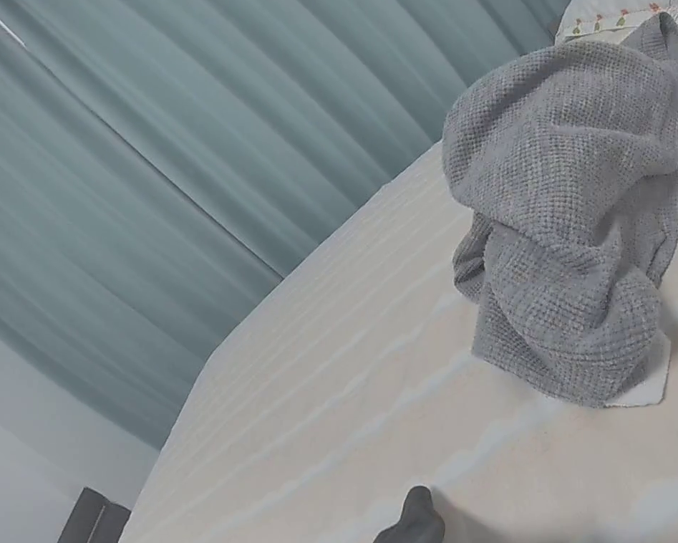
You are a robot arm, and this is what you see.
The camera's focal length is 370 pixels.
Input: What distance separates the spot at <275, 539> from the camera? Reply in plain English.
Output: 0.8 ft or so.
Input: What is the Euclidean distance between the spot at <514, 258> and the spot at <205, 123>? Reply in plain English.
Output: Estimated: 4.6 ft.
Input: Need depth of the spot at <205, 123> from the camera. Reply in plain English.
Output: It's about 4.4 ft away.
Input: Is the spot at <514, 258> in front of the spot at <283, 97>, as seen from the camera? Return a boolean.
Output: true
